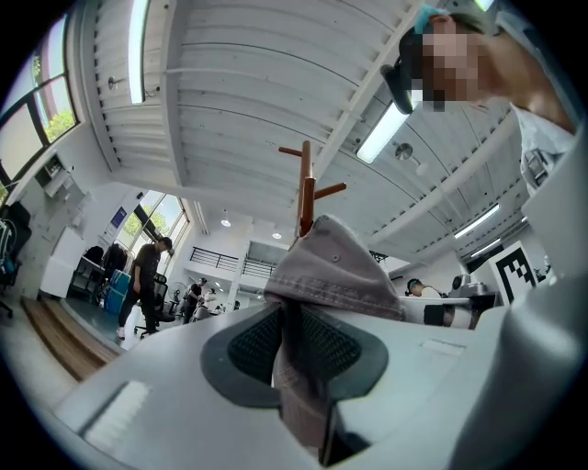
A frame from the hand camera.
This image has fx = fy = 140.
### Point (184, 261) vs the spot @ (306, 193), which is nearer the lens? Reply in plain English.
In the depth comparison of point (184, 261) and the spot @ (306, 193), the closer one is the spot @ (306, 193).

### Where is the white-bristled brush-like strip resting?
It is on the white table, to the left of the gripper.

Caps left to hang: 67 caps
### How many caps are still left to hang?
67 caps

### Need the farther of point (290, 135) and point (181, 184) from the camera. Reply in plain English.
Of point (290, 135) and point (181, 184), the more distant from the viewpoint is point (181, 184).

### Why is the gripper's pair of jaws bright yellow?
They aren't yellow; they're dark grey or black.

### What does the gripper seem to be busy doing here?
Handling a cap near a wooden stand

